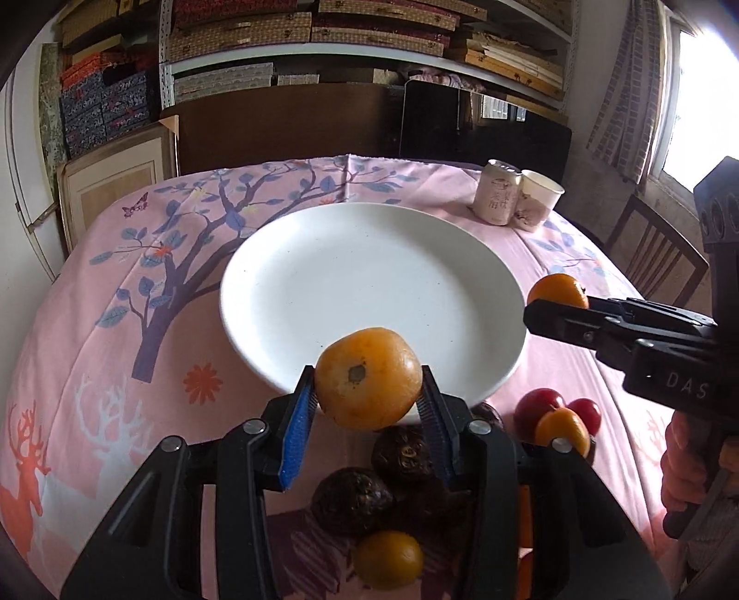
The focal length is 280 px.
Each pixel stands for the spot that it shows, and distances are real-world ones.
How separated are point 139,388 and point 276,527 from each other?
0.147 metres

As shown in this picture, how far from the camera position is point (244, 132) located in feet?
2.779

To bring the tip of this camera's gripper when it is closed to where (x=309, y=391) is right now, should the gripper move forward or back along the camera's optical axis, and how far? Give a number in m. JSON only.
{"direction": "back", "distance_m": 0.028}

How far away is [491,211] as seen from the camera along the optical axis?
0.376m

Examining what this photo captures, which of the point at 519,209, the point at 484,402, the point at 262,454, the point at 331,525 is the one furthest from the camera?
the point at 519,209

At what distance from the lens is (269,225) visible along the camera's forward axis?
10.51 inches

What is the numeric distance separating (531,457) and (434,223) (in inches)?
11.06

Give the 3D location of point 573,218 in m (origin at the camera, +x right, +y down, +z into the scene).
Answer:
(1.170, -0.484, 1.233)

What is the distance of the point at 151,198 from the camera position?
0.370 metres

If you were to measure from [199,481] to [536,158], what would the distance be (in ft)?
5.154

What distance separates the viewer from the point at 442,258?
0.296m

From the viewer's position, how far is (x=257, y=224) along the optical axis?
33.2 centimetres

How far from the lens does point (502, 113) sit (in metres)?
0.923

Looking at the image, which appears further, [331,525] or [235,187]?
[235,187]

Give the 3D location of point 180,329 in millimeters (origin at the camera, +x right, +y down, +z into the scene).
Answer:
(-160, 22, 208)

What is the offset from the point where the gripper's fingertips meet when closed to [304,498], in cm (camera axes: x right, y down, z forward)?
(-3.6, 7.9, 0.5)

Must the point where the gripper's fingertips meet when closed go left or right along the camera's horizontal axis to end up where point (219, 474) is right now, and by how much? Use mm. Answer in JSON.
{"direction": "left", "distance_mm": 36}

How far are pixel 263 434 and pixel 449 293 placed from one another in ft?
0.731

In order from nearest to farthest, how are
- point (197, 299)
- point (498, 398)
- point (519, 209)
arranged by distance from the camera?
1. point (498, 398)
2. point (197, 299)
3. point (519, 209)

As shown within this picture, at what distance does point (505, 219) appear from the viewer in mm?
380

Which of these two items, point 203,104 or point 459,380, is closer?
point 459,380

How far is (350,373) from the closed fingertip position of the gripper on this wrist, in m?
0.031

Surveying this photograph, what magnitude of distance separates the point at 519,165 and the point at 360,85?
82.6cm

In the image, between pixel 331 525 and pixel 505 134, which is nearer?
pixel 331 525

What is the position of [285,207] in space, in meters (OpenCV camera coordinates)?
(-0.110, -0.132, 0.364)

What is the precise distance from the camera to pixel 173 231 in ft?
1.013

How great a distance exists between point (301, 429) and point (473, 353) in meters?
0.160
